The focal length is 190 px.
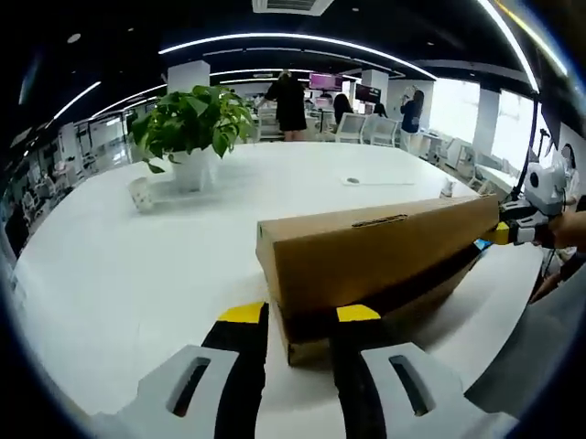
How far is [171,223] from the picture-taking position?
368 mm

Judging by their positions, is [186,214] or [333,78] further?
[333,78]

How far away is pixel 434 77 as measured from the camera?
3547 millimetres

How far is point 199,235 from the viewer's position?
13.47 inches

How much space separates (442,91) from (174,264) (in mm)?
6561

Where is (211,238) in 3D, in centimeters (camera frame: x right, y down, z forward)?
(-16.9, 3.9, 33.8)

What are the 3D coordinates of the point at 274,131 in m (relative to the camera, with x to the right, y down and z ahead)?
(-0.423, -1.404, 2.900)

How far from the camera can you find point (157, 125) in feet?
1.052

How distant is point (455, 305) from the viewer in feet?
0.701

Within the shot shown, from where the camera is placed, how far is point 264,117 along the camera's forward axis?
278.5 centimetres

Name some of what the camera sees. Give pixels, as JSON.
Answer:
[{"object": "shoe box", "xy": [379, 265]}]

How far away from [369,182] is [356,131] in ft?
7.828

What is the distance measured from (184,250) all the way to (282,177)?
14.68 inches

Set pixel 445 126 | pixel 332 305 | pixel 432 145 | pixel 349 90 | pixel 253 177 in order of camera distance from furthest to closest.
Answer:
1. pixel 349 90
2. pixel 445 126
3. pixel 432 145
4. pixel 253 177
5. pixel 332 305

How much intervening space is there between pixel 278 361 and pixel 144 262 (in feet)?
0.954

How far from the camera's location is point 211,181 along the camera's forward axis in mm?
519

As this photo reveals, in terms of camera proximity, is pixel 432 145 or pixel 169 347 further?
pixel 432 145

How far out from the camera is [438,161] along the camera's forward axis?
144.50 inches
